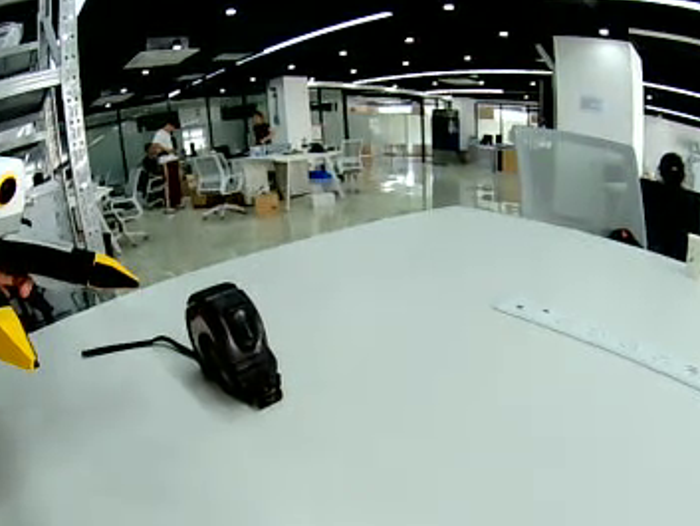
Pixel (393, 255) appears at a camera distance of 674 mm.
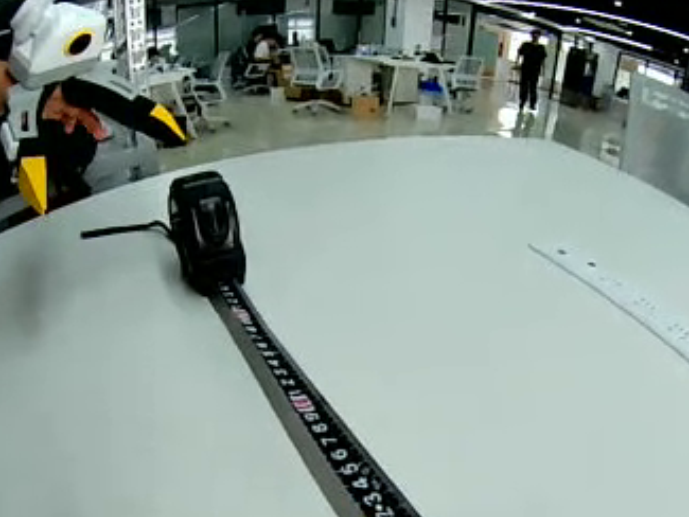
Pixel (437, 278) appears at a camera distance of 340 mm.
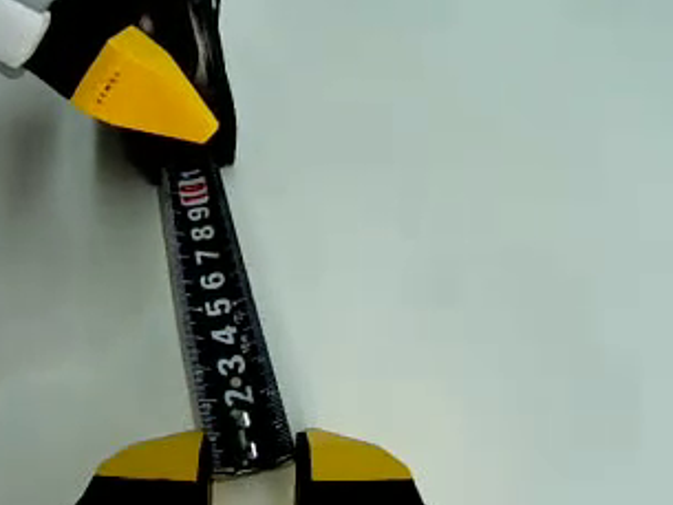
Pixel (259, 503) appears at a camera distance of 116 mm.
